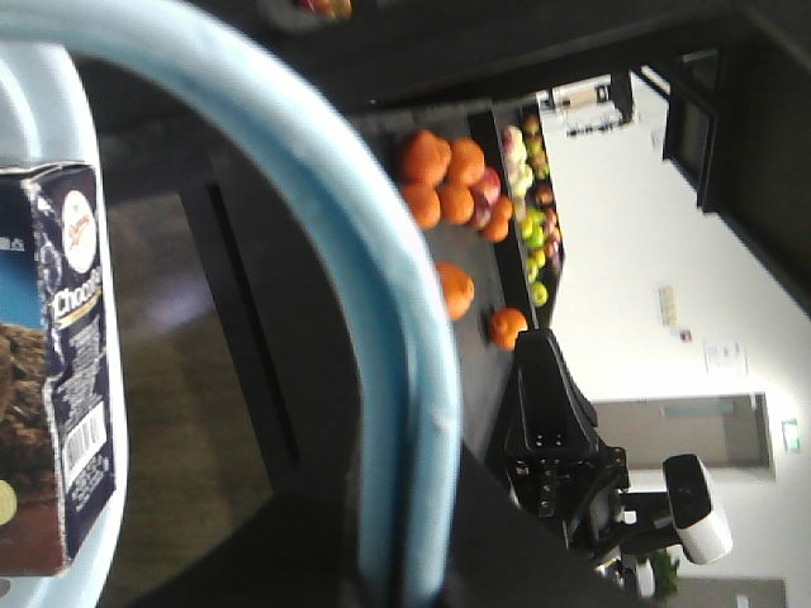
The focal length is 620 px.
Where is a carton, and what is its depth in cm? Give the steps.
Position in the image: (57, 474)
Opposite edges: (57, 165), (57, 571)
Size in pixels = 571 - 165 = 406 px
Physical size ≈ 12.9 cm
Depth = focal length * physical size / size in pixels = 620 * 12.9 / 406 = 19.7 cm
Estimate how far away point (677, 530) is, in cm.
36.9
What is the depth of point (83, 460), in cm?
21.2
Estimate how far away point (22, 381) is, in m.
0.19
